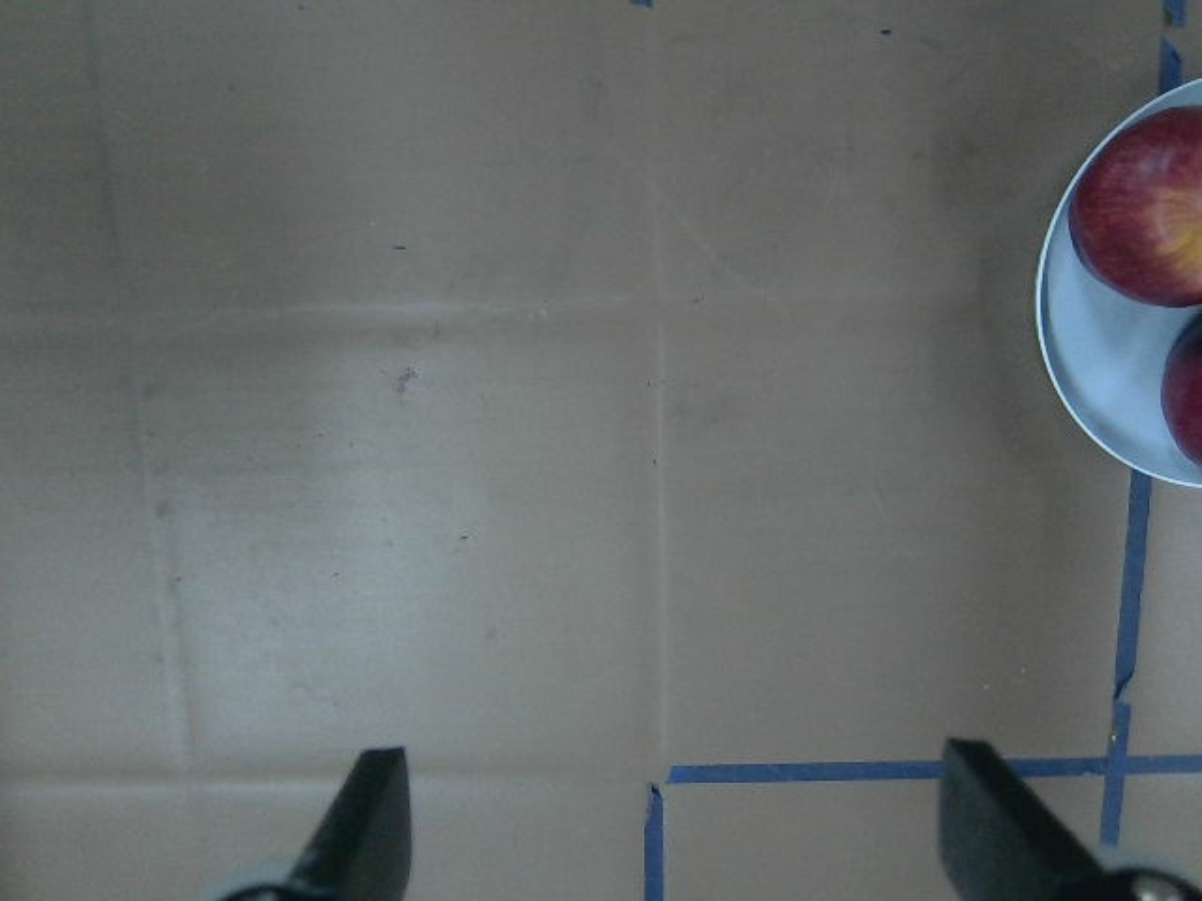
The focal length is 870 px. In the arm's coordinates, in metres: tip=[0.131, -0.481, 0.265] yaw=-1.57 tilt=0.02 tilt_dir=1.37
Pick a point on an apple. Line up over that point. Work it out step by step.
Apple: at (1137, 198)
Spot straight below the gripper: (641, 510)
Error right in the image: about 0.193 m
Error up in the image: about 0.131 m
Image right, in the arm's axes = (cos(yaw), sin(yaw)) = (cos(-1.57), sin(-1.57)) = (0.001, -1.000)
Image up, in the arm's axes = (-sin(yaw), cos(yaw)) = (1.000, 0.001)
Move = error right * image right + error up * image up = 0.193 * (0.001, -1.000) + 0.131 * (1.000, 0.001) = (0.131, -0.193) m
Goal = tip + move = (0.131, -0.481) + (0.131, -0.193) = (0.262, -0.674) m
Distance to move = sqrt(0.131^2 + (-0.193)^2) = 0.233 m
Lined up to begin with (within 0.02 m)? 0.233 >= 0.02, so no
